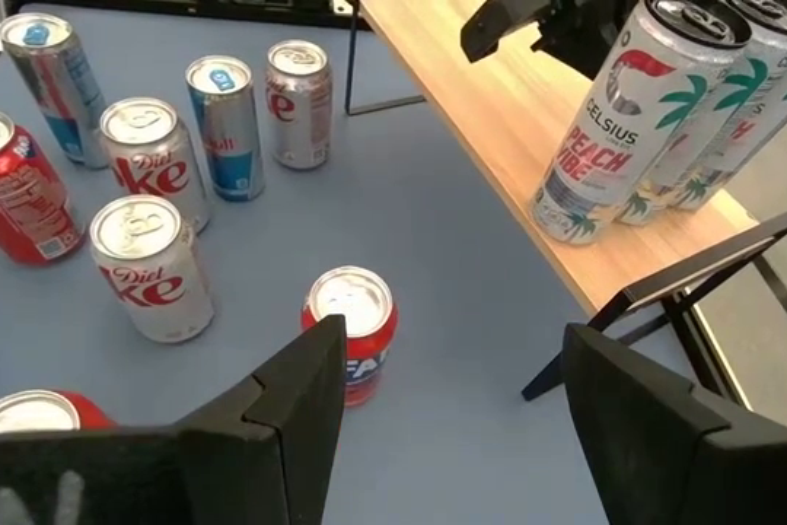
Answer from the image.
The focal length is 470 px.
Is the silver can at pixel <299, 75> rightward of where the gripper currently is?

Nope

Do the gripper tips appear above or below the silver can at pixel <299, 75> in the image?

Below

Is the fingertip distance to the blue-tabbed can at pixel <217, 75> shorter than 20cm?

Nope

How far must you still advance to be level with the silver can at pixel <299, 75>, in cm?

38.3cm

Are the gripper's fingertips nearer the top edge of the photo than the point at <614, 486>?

Yep

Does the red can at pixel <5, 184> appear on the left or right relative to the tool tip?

Left

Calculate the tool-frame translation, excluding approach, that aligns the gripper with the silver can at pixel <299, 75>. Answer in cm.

Left by 12.4cm, then up by 6.8cm

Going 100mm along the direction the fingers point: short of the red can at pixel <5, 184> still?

Yep

